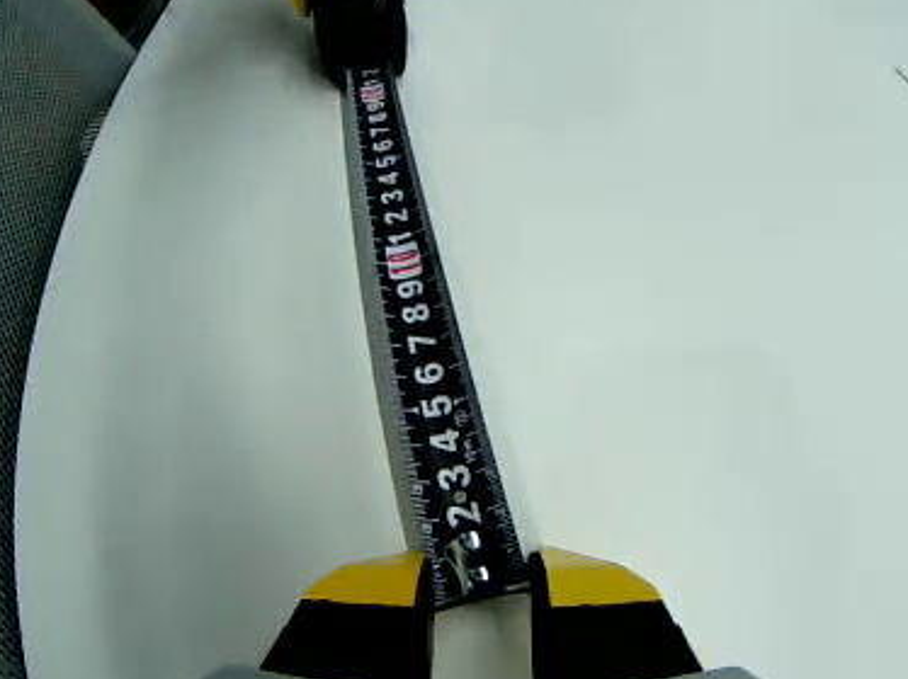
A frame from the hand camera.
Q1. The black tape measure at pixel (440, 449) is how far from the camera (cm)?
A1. 13.2 cm

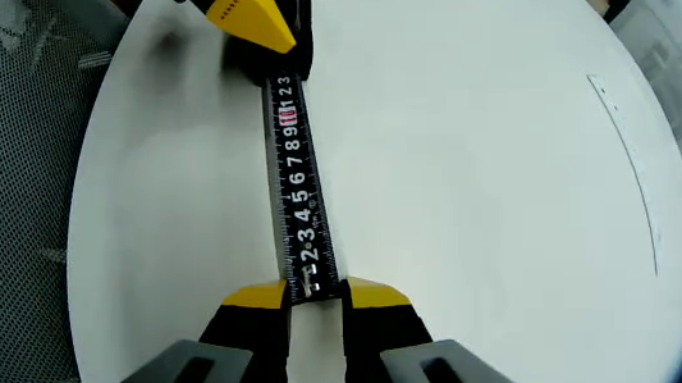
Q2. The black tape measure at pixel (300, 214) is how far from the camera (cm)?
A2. 13.0 cm

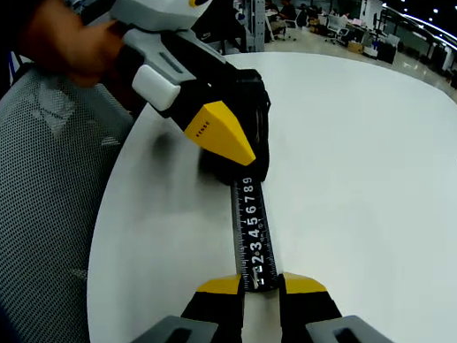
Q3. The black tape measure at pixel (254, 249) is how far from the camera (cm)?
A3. 12.4 cm

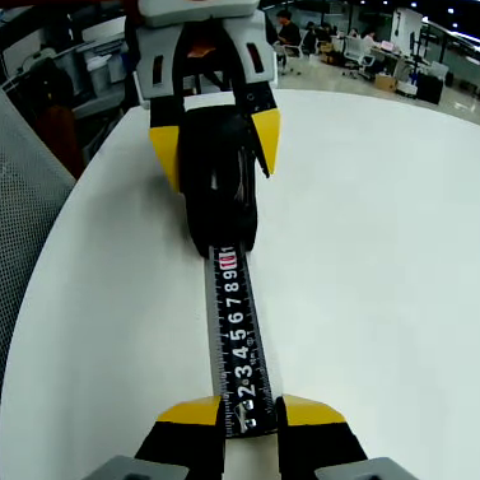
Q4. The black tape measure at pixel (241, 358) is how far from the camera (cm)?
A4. 12.8 cm

